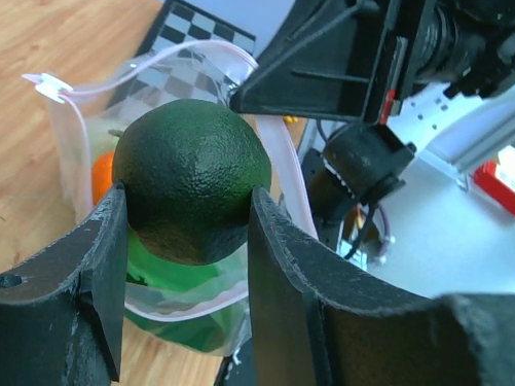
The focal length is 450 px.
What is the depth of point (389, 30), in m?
0.24
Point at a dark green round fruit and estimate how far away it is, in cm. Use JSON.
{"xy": [189, 162], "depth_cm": 13.2}
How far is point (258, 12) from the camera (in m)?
0.78
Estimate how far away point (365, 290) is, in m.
0.07
